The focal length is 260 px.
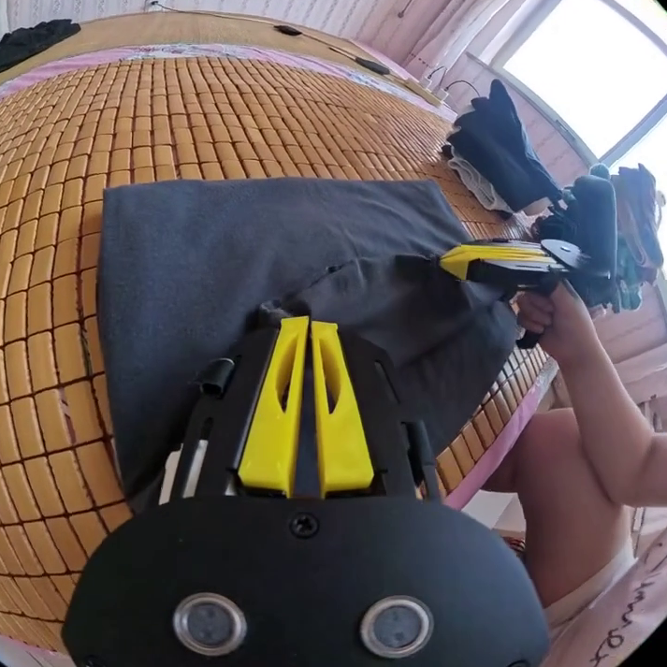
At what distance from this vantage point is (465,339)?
1.117 ft

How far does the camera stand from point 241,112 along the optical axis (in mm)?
356

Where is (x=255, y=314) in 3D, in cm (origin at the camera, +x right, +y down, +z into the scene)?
(-6.7, -1.6, 22.2)

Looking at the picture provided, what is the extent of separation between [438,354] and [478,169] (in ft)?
1.929

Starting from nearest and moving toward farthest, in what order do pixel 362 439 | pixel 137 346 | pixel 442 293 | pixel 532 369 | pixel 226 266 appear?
pixel 362 439, pixel 137 346, pixel 226 266, pixel 442 293, pixel 532 369

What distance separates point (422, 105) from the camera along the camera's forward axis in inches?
34.55

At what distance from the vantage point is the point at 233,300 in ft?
0.699

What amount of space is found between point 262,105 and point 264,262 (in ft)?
1.370

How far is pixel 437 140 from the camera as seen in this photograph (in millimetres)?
707

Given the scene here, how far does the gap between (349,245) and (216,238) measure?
16.4 centimetres

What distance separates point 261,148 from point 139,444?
418 mm

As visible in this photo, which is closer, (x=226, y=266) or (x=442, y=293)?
(x=226, y=266)

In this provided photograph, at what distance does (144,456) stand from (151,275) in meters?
0.145

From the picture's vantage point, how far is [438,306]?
32.4 centimetres

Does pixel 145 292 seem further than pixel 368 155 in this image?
No

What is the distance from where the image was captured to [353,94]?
1.956 ft

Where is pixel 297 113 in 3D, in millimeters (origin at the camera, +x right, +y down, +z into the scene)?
(-66, -449, 421)

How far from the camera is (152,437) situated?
0.156 m

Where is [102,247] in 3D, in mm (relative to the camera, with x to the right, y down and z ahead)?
(-202, -74, 167)

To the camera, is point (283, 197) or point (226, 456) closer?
point (226, 456)

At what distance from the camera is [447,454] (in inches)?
11.12

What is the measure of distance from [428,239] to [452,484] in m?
0.358

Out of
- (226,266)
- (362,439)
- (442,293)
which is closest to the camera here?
(362,439)
